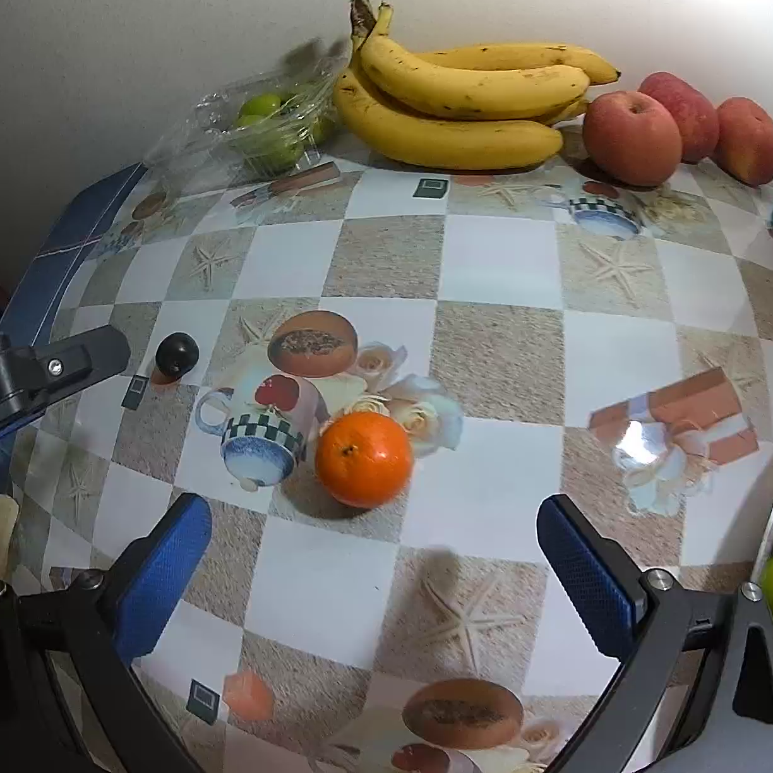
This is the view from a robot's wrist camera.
Looking at the picture, what's the actual width of the orange at (x=364, y=452), in millimeters? Reply in plain English.
Answer:
roughly 38 mm
Work out how far the orange at (x=364, y=452) is from the camera's viewpoint. (in millimeters) Reply in plain English.
Answer:
About 143 mm from the camera.
